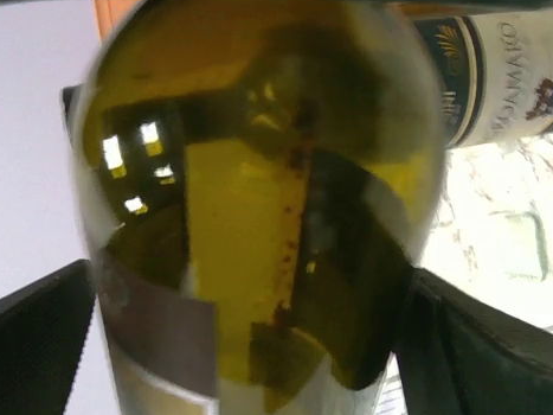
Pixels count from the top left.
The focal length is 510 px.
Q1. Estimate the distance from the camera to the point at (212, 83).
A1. 0.077 metres

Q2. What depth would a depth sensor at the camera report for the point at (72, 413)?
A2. 0.561 metres

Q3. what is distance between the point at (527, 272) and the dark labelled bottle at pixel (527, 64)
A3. 0.204 metres

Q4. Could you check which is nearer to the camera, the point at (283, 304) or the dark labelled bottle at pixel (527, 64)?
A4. the point at (283, 304)

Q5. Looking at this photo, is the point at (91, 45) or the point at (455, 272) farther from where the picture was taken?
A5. the point at (91, 45)

